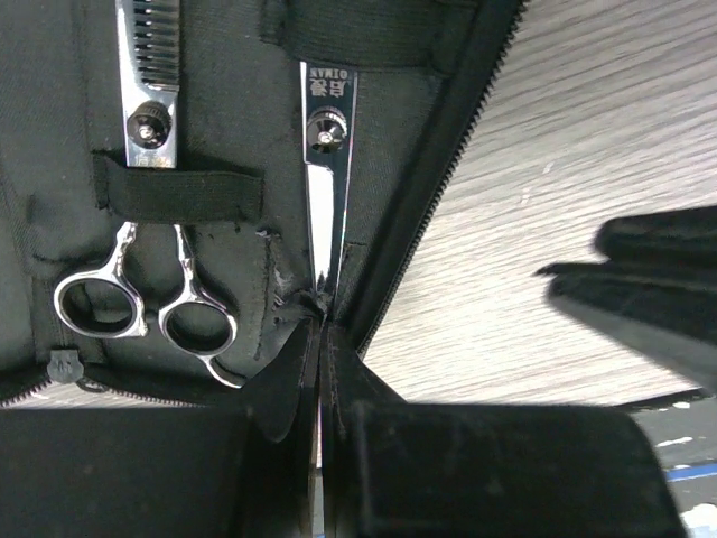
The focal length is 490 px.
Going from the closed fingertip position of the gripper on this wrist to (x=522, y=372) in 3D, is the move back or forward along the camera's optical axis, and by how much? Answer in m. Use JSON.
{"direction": "forward", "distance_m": 0.041}

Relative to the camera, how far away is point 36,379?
0.159 meters

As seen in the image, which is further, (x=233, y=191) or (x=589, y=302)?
(x=233, y=191)

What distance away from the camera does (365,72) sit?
0.357ft

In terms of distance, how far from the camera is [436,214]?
0.456 feet

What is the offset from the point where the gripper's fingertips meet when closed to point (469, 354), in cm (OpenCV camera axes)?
(5.4, 1.3, 3.2)

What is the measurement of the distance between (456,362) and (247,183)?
0.105 metres

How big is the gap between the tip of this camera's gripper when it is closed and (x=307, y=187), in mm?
46

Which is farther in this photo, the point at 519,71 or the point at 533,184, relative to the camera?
the point at 533,184

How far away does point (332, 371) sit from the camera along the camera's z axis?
97 millimetres

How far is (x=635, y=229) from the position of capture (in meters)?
0.083

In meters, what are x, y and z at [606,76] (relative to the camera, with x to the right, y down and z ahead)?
(0.058, -0.045, 0.117)

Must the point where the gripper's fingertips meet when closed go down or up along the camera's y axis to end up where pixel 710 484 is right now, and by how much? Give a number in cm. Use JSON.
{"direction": "down", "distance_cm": 8.8}

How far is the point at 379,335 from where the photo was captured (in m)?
0.171

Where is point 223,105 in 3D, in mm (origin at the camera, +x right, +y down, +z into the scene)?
(-32, -39, 113)

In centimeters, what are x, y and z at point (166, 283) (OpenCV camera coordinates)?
(-5.9, 0.4, 14.3)

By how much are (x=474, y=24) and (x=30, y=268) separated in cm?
13.7

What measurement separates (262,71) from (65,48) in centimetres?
4.3

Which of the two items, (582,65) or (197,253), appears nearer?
(582,65)

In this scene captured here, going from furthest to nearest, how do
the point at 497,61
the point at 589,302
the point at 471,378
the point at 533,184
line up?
the point at 471,378 > the point at 533,184 > the point at 497,61 > the point at 589,302

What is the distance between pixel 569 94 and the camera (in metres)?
0.119

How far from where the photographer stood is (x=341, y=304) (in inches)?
5.74

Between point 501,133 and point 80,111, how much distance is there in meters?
0.103

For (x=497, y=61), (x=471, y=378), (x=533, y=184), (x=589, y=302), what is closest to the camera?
(x=589, y=302)

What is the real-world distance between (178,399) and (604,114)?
0.155 metres

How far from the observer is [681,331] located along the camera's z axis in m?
0.068

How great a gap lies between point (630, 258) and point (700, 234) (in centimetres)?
1.1
